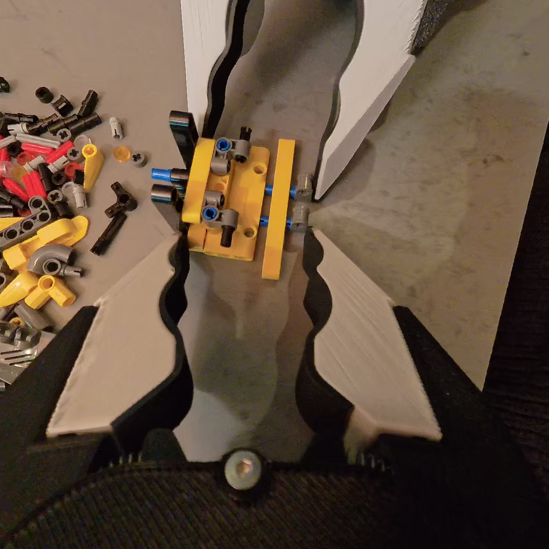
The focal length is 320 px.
In this photo, of point (159,146) and point (241,452), the more distant one is point (159,146).
Behind point (147,262), at a greater camera distance, sits point (461,365), by 0.042 m.
Measured in 3D, the distance from point (147,262) to point (241,452) is 0.072 m.
The distance from point (307,293) to point (159,146) is 0.115 m.
Point (307,293) is farther from the camera than point (328,412) by 0.038 m.
Relative to the camera, point (247,33) sits at a depth of 0.158 m.
